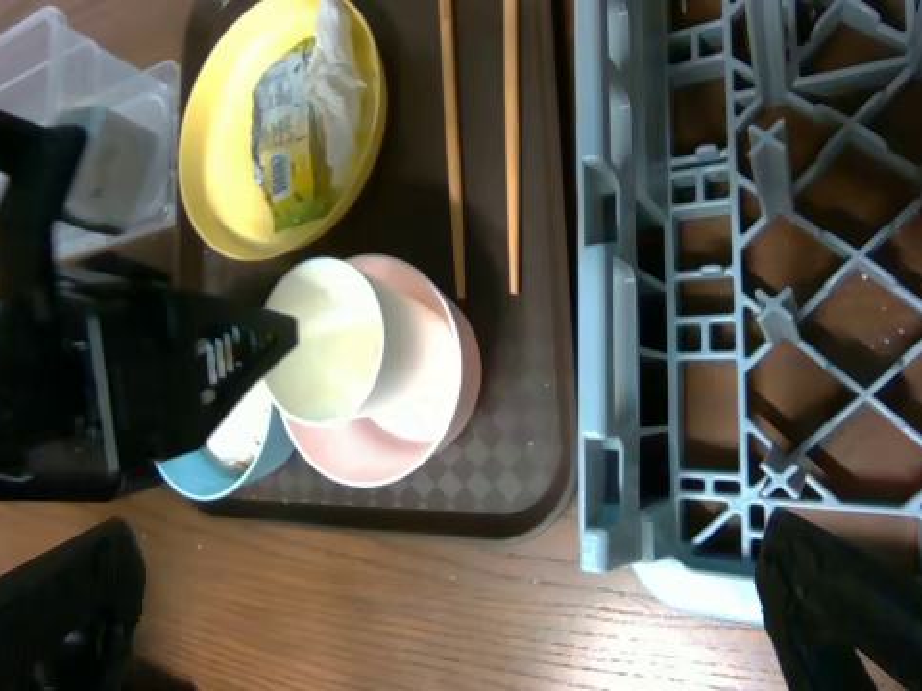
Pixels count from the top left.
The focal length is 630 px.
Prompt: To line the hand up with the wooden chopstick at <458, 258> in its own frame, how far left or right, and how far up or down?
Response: Right by 9 millimeters, down by 30 millimeters

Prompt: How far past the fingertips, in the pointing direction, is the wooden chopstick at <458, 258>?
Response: 263 millimeters

